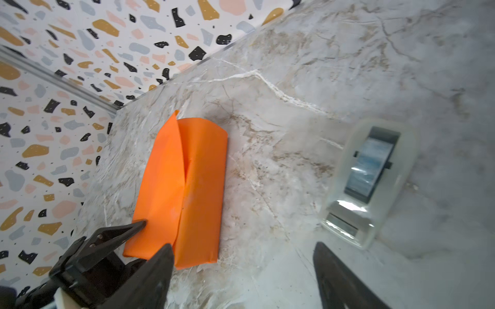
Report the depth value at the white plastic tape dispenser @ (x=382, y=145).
5.8 inches.

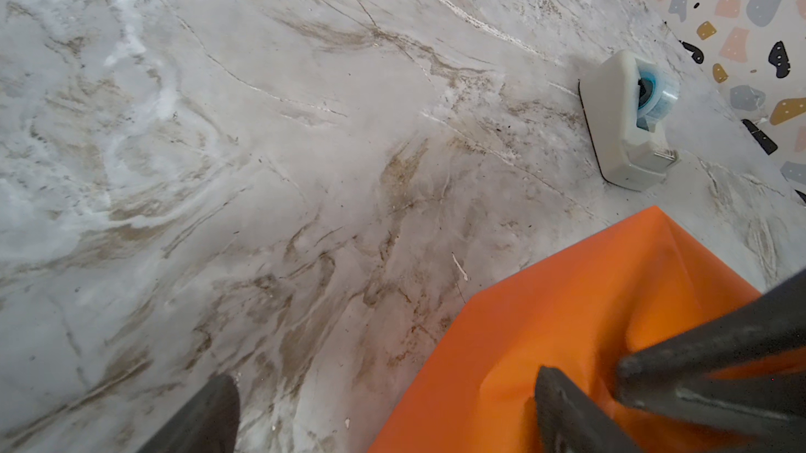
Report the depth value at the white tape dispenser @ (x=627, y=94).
12.9 inches.

